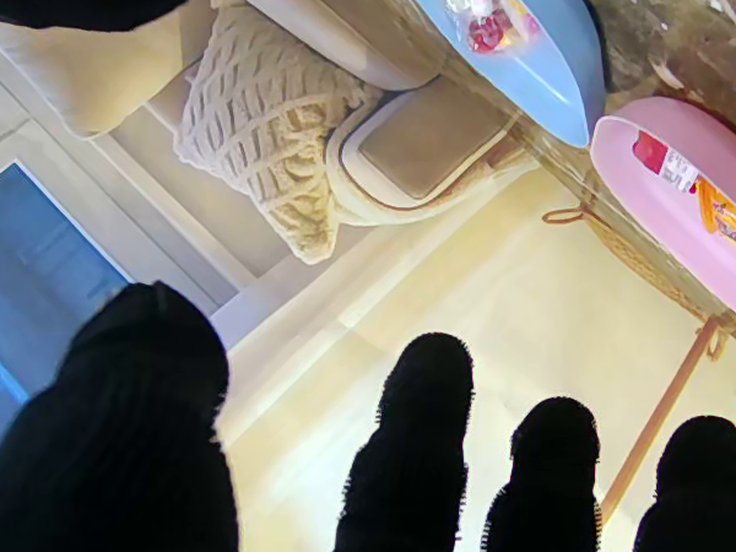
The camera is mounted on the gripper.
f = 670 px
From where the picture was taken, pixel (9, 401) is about 596 mm away.
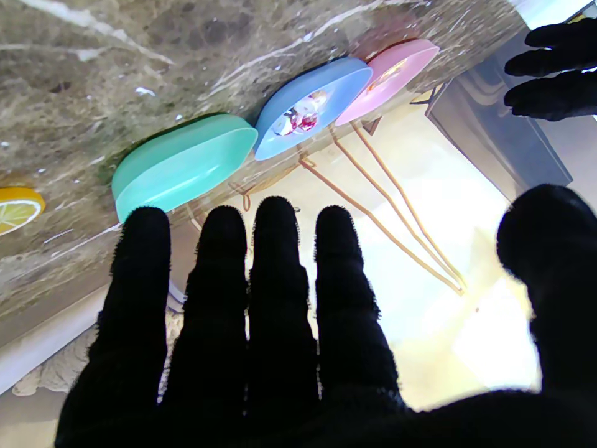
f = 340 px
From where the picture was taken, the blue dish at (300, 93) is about 291 mm away.
